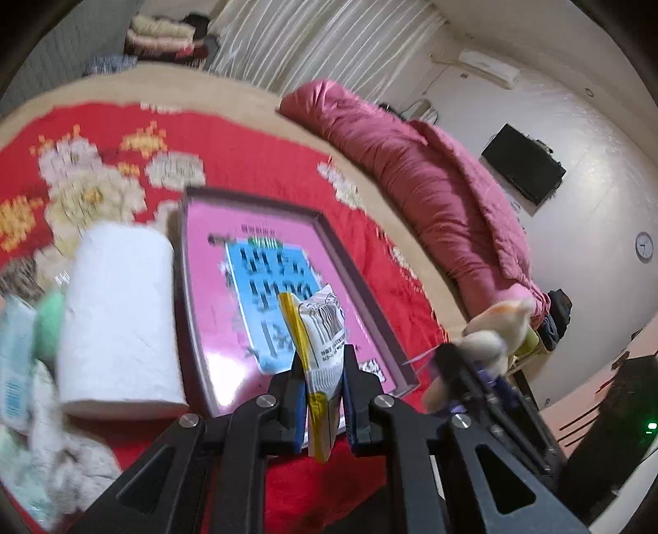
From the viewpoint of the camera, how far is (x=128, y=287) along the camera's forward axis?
0.117 m

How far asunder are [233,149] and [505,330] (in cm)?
54.3

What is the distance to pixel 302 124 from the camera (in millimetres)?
931

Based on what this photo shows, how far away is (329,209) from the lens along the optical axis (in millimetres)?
500

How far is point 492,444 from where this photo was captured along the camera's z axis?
0.172 feet

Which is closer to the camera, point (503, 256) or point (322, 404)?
point (322, 404)

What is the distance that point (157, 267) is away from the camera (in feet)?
0.470

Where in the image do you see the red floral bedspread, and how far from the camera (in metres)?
(246, 164), 0.440 metres

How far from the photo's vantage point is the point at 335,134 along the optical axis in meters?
0.891

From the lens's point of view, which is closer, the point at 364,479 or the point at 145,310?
the point at 145,310

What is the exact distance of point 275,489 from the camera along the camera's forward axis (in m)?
0.143

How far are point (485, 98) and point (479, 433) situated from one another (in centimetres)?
325.4

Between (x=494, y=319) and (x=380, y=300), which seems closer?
(x=494, y=319)

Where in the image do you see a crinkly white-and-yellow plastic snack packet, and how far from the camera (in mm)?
[320,345], 101 mm

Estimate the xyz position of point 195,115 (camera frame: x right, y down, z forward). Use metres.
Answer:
(-0.321, -0.420, 0.449)

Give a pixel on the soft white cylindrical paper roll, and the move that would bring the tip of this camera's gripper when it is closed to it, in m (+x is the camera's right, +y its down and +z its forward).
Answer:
(119, 321), offset (-0.113, -0.016, -0.027)

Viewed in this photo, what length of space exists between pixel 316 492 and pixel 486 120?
307.9 centimetres

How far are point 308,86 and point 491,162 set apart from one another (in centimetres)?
197.3

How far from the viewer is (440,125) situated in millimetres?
2350

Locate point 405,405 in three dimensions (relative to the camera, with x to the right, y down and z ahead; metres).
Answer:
(0.027, 0.041, 0.077)
